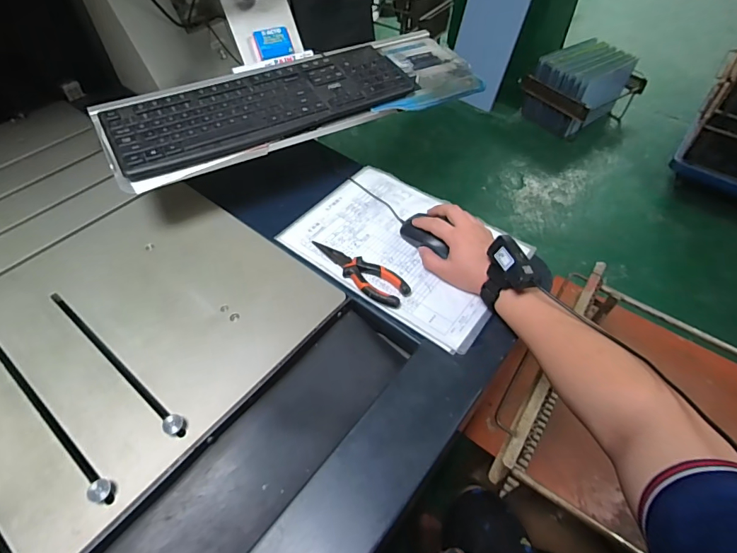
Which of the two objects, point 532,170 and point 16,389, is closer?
point 16,389

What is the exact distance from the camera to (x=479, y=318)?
1.710 ft

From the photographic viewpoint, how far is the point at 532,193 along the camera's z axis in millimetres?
2034

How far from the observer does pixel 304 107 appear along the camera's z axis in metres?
0.60

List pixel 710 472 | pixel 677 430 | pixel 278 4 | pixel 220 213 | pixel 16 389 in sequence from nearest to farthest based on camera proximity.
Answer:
pixel 710 472 → pixel 677 430 → pixel 16 389 → pixel 220 213 → pixel 278 4

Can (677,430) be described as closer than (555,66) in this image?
Yes

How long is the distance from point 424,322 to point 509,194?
5.545ft

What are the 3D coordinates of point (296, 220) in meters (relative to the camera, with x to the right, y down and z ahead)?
(-0.110, -0.085, 0.630)

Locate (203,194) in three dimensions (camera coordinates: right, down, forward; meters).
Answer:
(-0.260, -0.129, 0.648)

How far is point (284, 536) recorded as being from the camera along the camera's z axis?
0.38m

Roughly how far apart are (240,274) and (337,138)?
1.84 m

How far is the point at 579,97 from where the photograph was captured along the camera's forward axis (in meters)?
2.13

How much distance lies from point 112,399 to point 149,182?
0.26 m

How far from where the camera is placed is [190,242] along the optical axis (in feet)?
1.93

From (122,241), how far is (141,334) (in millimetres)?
168

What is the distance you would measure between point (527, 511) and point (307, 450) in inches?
29.30

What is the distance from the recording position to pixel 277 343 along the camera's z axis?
48.8cm

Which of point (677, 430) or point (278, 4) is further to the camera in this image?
point (278, 4)

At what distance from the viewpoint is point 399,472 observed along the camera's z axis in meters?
0.41

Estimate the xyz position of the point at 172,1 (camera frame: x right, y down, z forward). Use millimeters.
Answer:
(-381, -535, 801)

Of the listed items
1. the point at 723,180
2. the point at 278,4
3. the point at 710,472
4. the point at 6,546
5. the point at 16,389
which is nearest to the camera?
the point at 710,472

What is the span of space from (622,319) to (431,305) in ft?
1.95

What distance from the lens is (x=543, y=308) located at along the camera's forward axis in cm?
44.4
